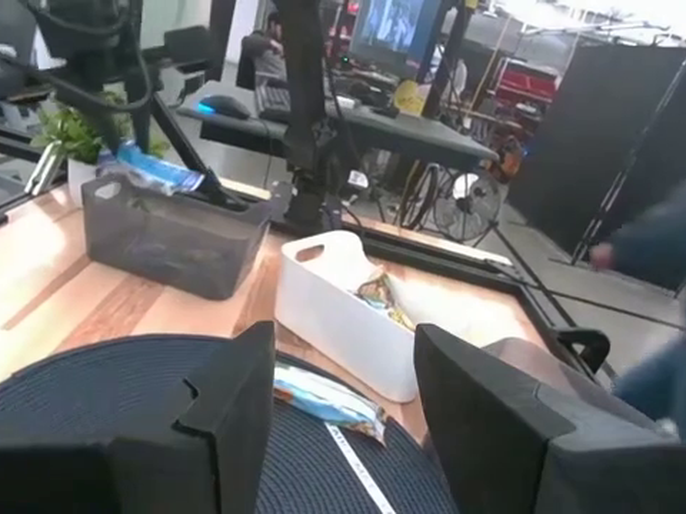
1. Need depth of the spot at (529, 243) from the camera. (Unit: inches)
163.9 inches
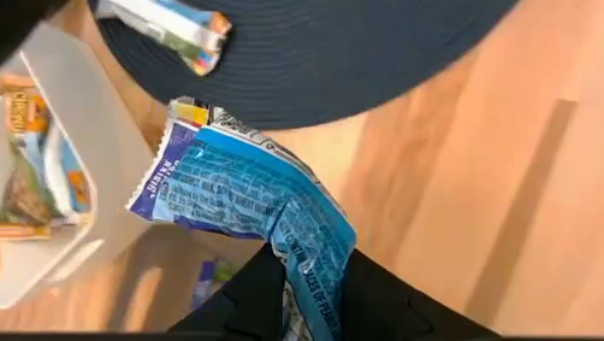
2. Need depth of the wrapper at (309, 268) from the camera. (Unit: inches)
3.5 inches
